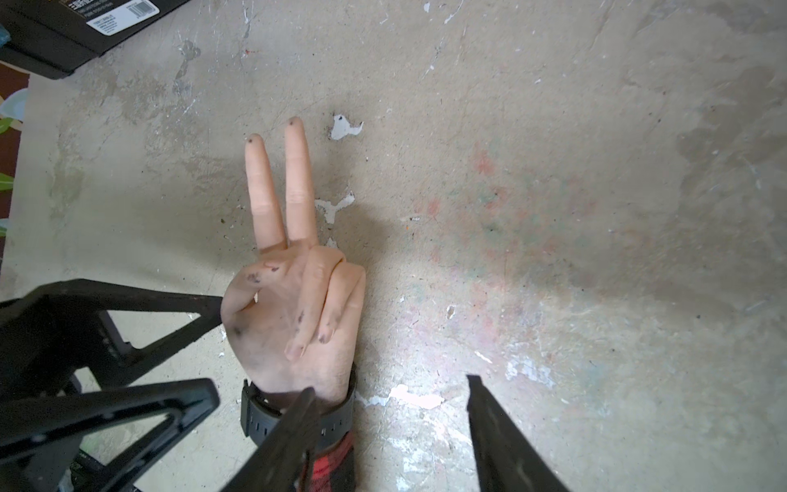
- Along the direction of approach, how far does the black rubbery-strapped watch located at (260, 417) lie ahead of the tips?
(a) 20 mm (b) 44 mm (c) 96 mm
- (b)
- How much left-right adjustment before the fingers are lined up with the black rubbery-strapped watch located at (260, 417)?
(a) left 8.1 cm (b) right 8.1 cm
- (a)
